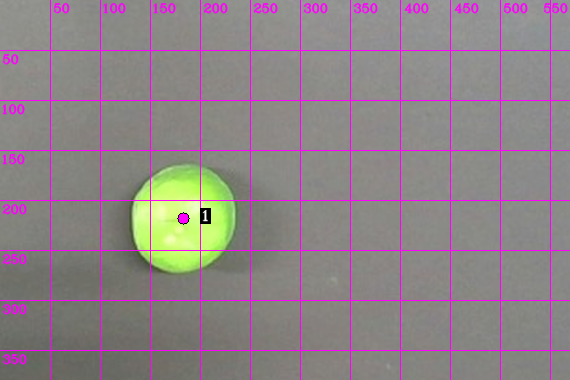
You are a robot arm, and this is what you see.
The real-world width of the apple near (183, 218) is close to 75 mm.
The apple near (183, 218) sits 500 mm from the camera.
